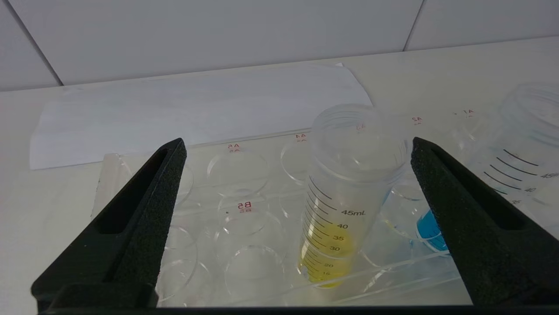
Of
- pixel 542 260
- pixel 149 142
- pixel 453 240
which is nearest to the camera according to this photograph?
pixel 542 260

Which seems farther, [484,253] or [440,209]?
[440,209]

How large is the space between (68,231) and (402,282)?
227 millimetres

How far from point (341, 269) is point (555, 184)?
0.230 meters

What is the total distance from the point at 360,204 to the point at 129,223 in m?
0.065

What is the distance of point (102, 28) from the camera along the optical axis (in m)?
0.262

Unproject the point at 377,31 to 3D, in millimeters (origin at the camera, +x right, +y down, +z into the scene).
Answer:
(120, -146, 331)

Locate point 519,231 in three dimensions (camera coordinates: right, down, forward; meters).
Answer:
(0.062, 0.019, 0.071)

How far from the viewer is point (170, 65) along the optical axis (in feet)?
1.003

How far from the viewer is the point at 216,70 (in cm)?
31.4

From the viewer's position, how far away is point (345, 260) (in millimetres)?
118

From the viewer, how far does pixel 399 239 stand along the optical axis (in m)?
0.192

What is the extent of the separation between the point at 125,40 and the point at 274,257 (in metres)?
0.250

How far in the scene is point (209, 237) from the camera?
0.191m

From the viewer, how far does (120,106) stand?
26.8 centimetres

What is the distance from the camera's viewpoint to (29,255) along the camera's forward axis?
7.14 inches

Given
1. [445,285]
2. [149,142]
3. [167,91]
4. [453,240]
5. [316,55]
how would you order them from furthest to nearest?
[316,55]
[167,91]
[149,142]
[445,285]
[453,240]

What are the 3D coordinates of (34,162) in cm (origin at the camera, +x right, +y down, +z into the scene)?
(-19.6, 0.6, 22.6)

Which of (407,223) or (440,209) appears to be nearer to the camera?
(440,209)

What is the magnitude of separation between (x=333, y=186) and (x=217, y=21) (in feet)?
0.840

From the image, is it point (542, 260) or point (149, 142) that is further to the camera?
point (149, 142)

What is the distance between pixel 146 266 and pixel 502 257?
93 mm

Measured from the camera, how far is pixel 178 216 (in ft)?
0.656
